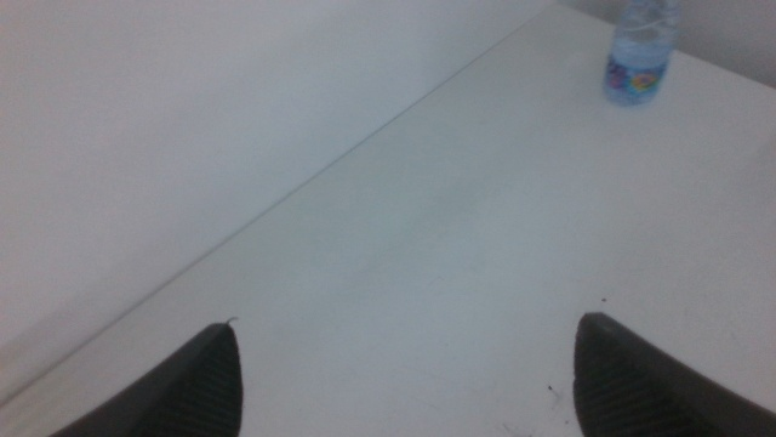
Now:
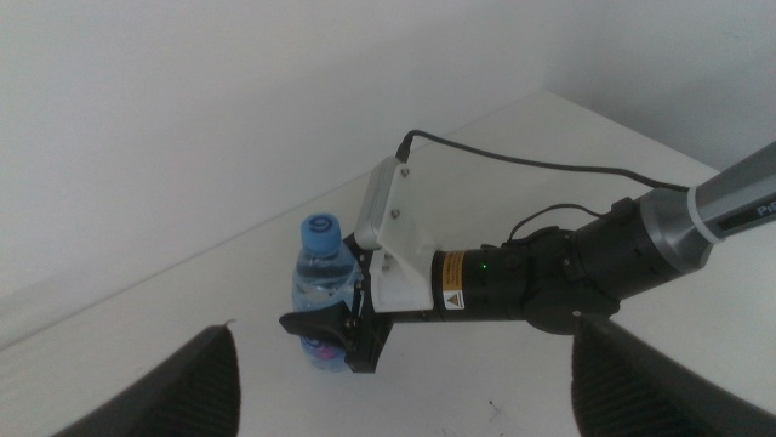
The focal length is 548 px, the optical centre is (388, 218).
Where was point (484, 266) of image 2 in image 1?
moved
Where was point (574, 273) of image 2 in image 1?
moved
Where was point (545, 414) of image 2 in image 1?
hidden
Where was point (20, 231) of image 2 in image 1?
[26, 271]
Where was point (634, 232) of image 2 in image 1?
moved
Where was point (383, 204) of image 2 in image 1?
moved
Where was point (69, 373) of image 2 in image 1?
hidden
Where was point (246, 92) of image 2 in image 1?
[245, 77]
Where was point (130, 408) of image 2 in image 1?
on the gripper
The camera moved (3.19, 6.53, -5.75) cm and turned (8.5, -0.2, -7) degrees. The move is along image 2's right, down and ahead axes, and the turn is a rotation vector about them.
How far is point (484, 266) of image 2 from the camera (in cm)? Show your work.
Same point in image 1: it moved, so can't triangulate
Depth by eye ≈ 40.0 cm
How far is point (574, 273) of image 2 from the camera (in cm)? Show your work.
Same point in image 1: it moved, so can't triangulate
Depth by eye ≈ 36.8 cm
